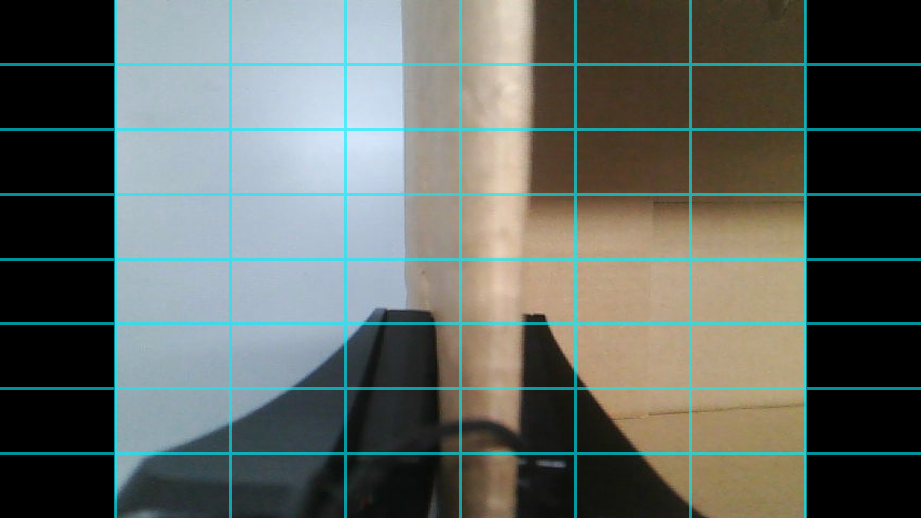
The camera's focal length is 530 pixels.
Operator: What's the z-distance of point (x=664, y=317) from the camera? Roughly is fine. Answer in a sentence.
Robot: Point (x=664, y=317) is at a depth of 337 mm.
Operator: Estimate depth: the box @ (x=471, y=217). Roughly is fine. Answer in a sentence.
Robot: From where the picture was taken, the box @ (x=471, y=217) is about 80 mm away.
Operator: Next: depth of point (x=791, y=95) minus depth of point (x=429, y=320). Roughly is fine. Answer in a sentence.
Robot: From the viewpoint, point (x=791, y=95) is farther than point (x=429, y=320) by approximately 232 mm.
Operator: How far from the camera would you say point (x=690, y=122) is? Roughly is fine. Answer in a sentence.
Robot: The distance between the lens and point (x=690, y=122) is 333 mm.
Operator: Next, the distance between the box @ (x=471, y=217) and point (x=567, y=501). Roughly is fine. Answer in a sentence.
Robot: Between the box @ (x=471, y=217) and point (x=567, y=501), the distance is 39 mm.
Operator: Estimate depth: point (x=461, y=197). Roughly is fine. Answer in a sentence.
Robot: The camera sees point (x=461, y=197) at a depth of 83 mm.
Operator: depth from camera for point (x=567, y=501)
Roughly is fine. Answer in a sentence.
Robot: The camera is separated from point (x=567, y=501) by 64 mm.
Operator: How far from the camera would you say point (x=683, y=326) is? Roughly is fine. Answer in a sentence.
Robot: In this image, the depth of point (x=683, y=326) is roughly 339 mm.
